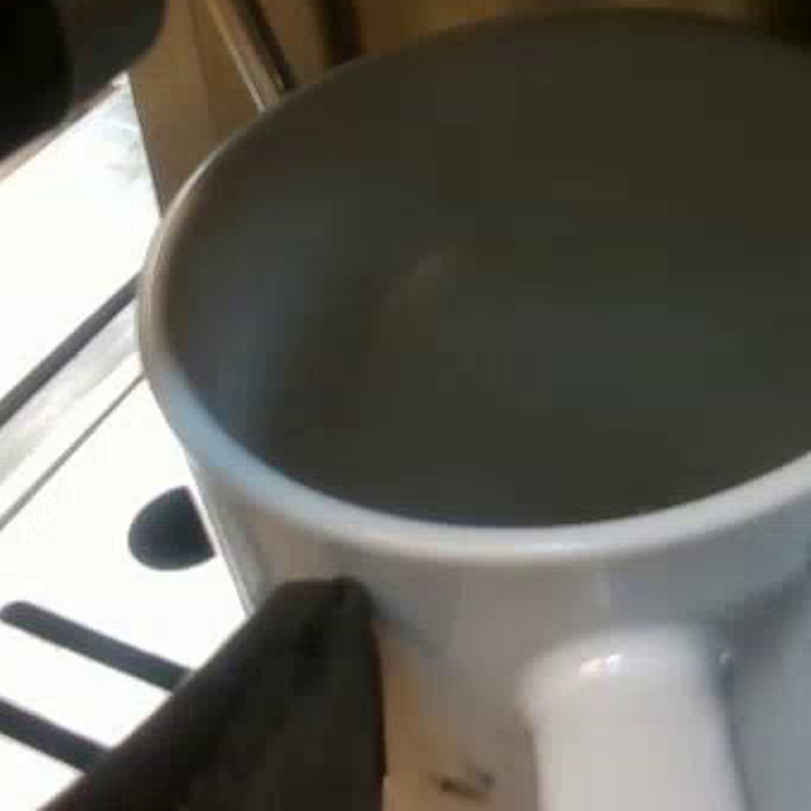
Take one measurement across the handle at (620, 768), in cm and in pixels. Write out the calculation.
Real size ≈ 1.5 cm
Endpoints: (540, 779), (732, 753)
Size in pixels = √((732 − 540)² + (779 − 753)²) = 194 px
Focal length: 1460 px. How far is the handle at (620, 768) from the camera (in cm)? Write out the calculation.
Depth = focal length × real size ÷ size in pixels = 1460 × 1.5 ÷ 194 = 11.3 cm
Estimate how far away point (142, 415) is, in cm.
27.2
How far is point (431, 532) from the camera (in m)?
0.117
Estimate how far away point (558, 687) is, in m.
0.121
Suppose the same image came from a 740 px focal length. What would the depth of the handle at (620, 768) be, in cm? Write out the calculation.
Depth = focal length × real size ÷ size in pixels = 740 × 1.5 ÷ 194 = 5.7 cm
